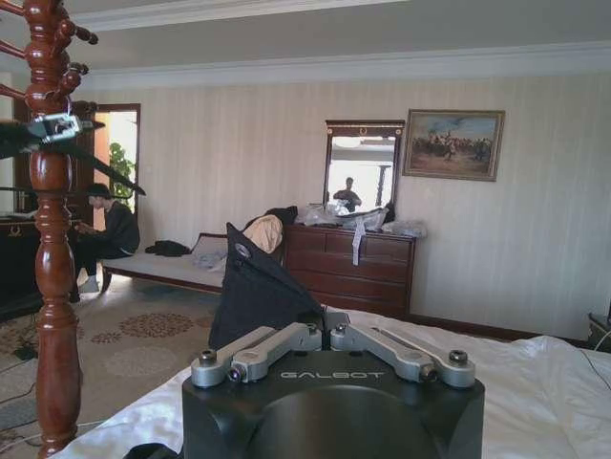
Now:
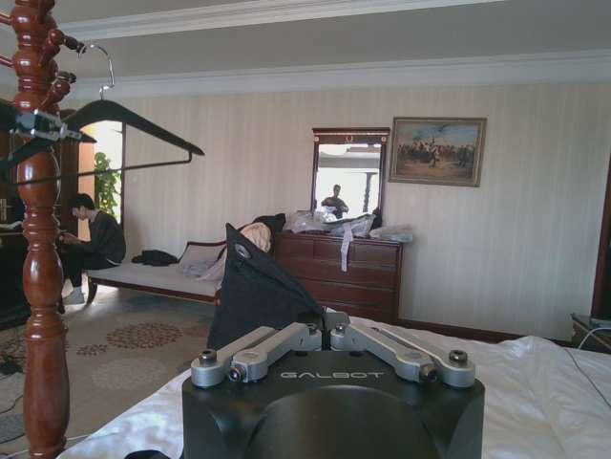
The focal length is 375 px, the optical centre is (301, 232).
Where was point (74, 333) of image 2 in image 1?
[89, 321]
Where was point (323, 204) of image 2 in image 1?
[335, 197]
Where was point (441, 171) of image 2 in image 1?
[456, 165]
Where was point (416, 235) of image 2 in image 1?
[430, 230]
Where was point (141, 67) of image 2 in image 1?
[156, 58]
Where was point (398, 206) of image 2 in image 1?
[412, 200]
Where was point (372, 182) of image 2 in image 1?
[386, 175]
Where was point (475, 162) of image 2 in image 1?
[492, 156]
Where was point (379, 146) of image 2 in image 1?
[393, 139]
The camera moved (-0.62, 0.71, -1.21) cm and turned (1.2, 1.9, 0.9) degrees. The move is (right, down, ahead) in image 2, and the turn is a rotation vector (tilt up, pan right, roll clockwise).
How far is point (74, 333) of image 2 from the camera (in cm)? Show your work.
In image 1: (89, 321)
Lens distortion: small
Corrected for the turn = (89, 321) rotated by (-1.2, -1.9, -0.9) degrees = (73, 335)
Disparity in y = 335 - 333 = 2 px, too small to triangulate
Depth: about 303.2 cm
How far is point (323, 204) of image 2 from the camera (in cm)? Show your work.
In image 1: (335, 197)
Lens distortion: small
Corrected for the turn = (335, 197) rotated by (-1.2, -1.9, -0.9) degrees = (322, 205)
Disparity in x = 322 - 323 = -1 px, too small to triangulate
Depth: about 376.6 cm
